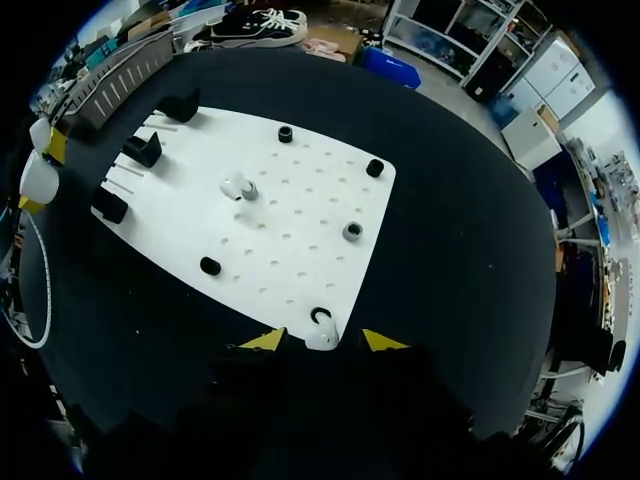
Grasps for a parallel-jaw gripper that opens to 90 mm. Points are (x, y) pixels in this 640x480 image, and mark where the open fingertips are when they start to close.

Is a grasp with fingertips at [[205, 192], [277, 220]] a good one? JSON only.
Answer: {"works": true}

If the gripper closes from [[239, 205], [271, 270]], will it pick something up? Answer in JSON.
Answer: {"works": false, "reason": "finger_hits_object"}

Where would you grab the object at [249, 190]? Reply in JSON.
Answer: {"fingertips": [[220, 218], [263, 173]]}

